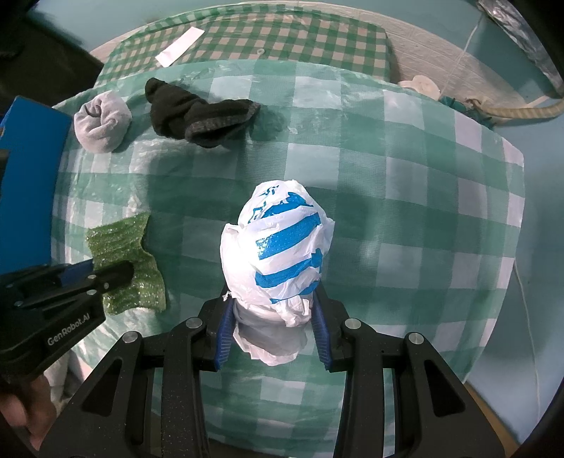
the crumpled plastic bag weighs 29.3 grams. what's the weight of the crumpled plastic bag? it weighs 29.3 grams.
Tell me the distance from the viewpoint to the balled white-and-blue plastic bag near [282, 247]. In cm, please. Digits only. 8.2
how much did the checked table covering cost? i can't tell what it cost from a photo.
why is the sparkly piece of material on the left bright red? it isn't red, it's green.
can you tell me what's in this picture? a black gripper is over a crumpled white and blue plastic bag on a green and white checked surface, with a sparkly green piece of material and small dark and pale grey fabric bundles nearby.
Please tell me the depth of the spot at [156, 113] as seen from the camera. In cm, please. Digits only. 12.5
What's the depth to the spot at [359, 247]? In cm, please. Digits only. 13.7
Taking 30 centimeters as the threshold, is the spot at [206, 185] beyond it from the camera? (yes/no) no
